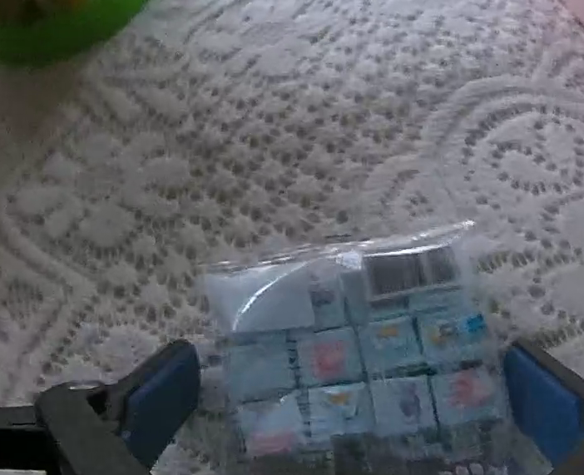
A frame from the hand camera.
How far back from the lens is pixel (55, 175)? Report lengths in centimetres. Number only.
20.6
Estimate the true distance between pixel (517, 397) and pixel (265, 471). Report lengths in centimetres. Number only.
6.0
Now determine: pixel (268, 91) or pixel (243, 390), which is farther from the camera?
pixel (268, 91)
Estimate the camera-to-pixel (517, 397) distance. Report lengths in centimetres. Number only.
12.3
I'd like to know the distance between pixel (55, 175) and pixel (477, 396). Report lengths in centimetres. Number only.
15.5
